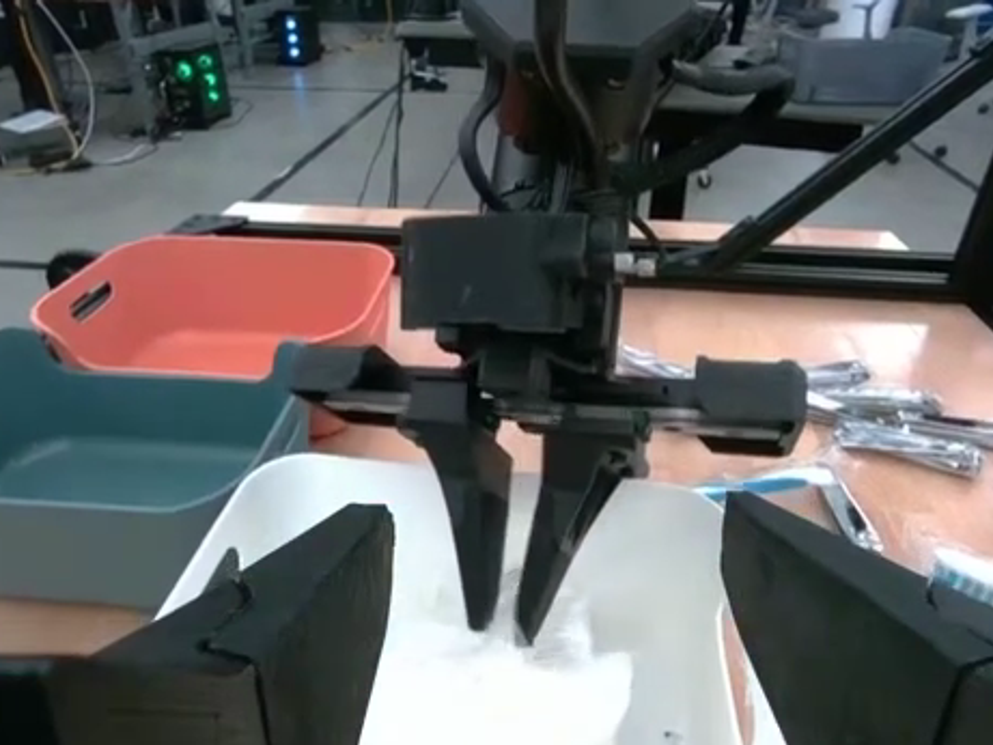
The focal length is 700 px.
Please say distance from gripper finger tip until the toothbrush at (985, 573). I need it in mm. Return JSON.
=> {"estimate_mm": 312}
